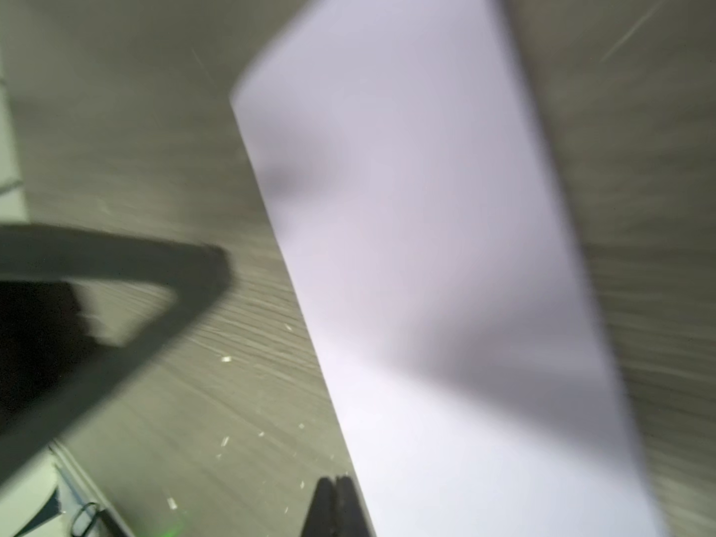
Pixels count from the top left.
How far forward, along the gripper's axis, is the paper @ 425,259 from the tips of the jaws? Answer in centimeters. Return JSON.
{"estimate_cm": 5.1}

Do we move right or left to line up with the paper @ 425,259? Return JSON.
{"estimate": "right"}

